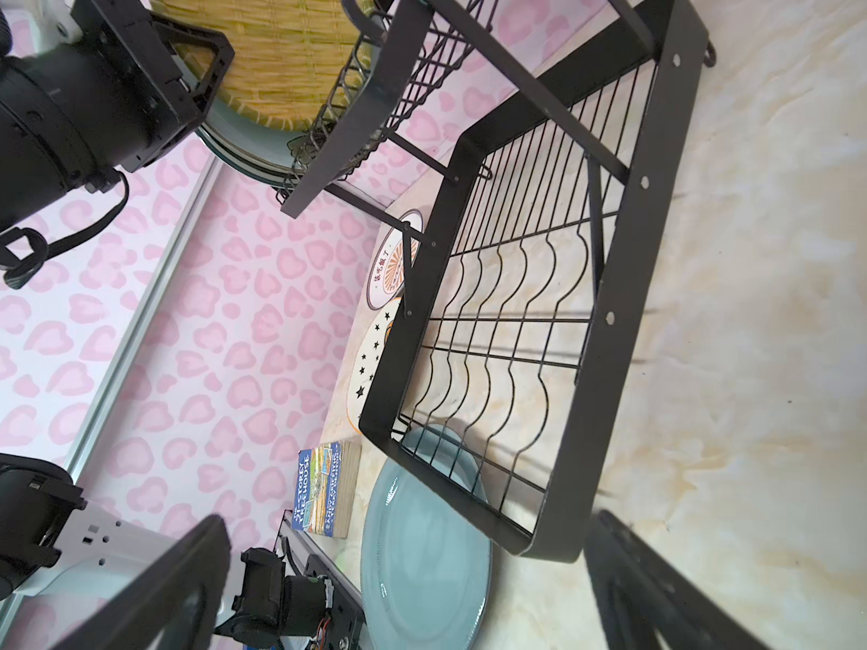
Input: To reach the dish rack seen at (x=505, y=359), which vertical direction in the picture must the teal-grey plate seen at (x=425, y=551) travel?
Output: up
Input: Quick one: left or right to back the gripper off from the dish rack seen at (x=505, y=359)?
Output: left
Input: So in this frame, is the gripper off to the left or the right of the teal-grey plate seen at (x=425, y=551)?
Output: left
